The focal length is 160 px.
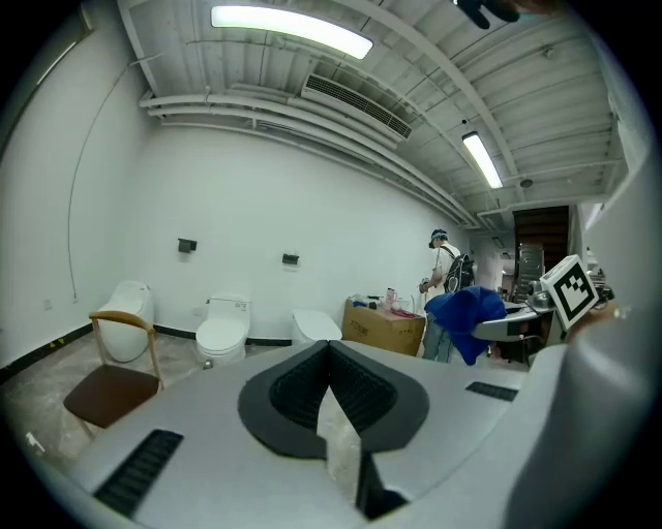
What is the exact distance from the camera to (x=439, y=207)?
8.295ft

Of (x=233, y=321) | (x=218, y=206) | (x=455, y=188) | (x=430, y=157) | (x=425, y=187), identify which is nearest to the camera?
(x=233, y=321)

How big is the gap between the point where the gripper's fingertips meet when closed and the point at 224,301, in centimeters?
148.2

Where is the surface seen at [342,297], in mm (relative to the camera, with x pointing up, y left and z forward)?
(-392, -181, 2008)

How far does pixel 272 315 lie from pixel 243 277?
53.9 centimetres

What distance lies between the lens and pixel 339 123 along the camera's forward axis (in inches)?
52.43

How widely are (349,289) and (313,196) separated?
126.3cm

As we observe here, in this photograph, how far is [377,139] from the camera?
1.482 meters

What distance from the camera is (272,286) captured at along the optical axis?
1.671 meters

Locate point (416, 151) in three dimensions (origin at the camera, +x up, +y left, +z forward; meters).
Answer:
(1.712, -1.285, 1.809)

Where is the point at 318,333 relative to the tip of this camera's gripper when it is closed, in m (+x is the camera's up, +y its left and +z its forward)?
(-0.500, 0.099, 1.134)

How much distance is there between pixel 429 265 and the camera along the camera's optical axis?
270.1cm

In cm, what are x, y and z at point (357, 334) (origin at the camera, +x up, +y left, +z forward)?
(-76.1, -32.1, 167.0)

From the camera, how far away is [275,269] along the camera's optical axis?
5.500 ft

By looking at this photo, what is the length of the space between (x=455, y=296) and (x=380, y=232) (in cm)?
214.0

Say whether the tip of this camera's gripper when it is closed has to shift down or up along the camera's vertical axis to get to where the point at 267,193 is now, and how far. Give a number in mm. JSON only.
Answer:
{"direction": "up", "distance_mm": 877}

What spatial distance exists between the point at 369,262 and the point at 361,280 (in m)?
0.275

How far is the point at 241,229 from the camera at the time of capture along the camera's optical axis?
151.2 centimetres

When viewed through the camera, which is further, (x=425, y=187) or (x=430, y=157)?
(x=425, y=187)

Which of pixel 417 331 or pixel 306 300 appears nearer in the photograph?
pixel 417 331

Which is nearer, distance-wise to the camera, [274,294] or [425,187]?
[274,294]

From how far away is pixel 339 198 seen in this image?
1915 millimetres

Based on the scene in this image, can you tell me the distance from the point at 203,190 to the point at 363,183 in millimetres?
2017

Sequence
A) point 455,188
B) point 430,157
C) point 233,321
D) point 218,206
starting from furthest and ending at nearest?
point 455,188
point 430,157
point 218,206
point 233,321

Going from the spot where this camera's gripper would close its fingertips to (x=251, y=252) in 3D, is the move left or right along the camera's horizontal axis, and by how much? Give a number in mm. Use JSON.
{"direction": "left", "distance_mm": 834}

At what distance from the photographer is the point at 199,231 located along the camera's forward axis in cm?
133.8

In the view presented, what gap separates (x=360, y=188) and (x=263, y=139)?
141.4cm
